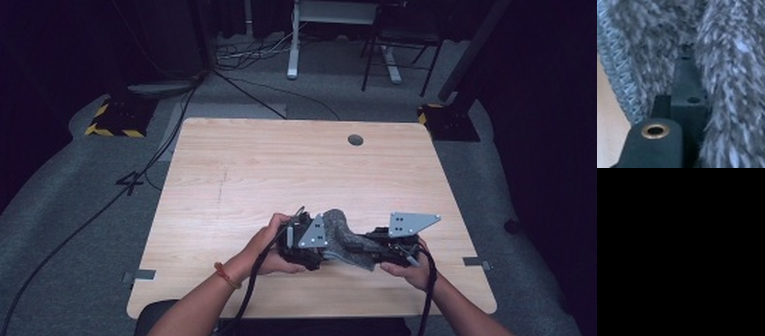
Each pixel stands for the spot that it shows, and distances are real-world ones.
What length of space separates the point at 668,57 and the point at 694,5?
0.016m

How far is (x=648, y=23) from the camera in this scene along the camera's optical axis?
0.305ft

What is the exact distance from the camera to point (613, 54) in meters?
0.094

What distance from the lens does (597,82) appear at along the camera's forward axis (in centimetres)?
27.8

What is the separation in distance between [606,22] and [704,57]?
0.097 ft

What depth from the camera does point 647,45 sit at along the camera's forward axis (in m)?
0.093

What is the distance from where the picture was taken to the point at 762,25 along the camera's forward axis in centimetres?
8.6

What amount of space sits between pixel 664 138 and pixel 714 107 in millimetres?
14

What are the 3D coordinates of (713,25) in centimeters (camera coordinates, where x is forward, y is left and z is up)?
(8.5, -0.8, 1.5)

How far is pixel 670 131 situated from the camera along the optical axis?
0.235 feet

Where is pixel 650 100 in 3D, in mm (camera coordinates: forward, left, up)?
(93, 8, -4)

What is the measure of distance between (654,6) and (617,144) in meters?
0.158

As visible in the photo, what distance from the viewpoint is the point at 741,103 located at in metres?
0.073

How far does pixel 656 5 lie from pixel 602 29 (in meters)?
0.016

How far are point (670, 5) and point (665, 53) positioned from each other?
1.4 cm

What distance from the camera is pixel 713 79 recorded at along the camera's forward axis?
7.9cm

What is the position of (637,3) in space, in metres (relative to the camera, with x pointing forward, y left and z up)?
(0.094, 0.012, 0.023)

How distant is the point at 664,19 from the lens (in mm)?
93
